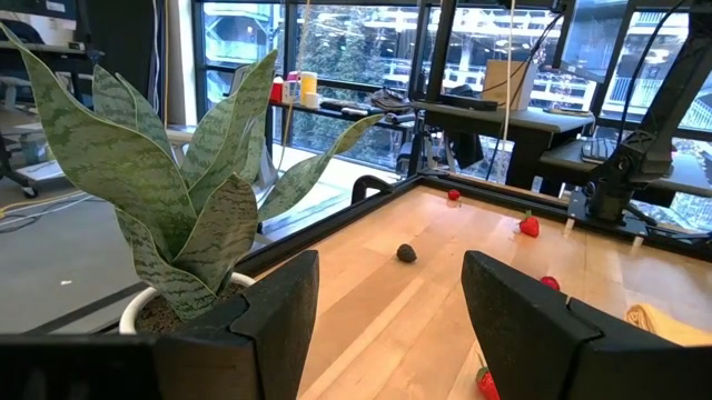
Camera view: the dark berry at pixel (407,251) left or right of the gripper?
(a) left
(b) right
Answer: (b)
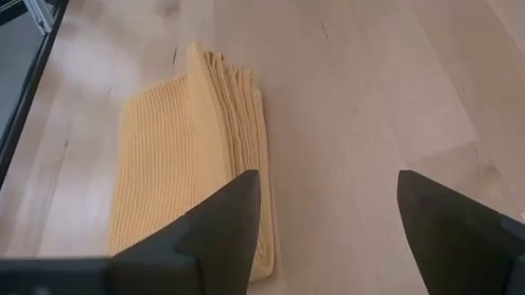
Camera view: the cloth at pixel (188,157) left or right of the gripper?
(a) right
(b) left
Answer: (b)
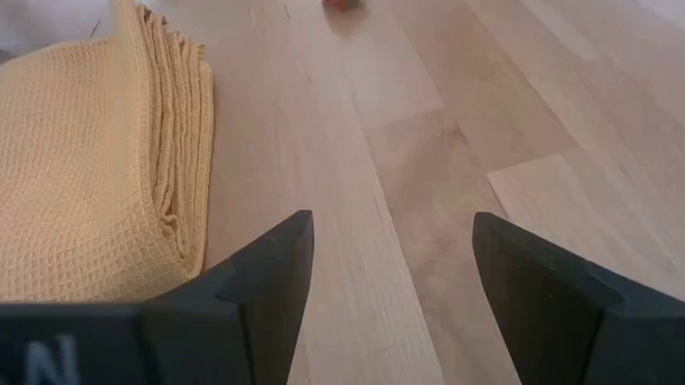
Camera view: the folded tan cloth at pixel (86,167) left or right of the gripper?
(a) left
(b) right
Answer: (a)
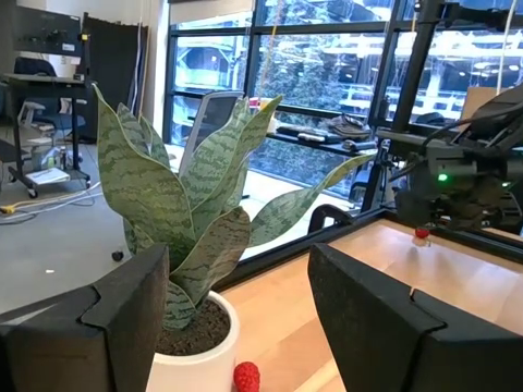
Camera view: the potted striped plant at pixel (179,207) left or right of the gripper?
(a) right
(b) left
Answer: (b)
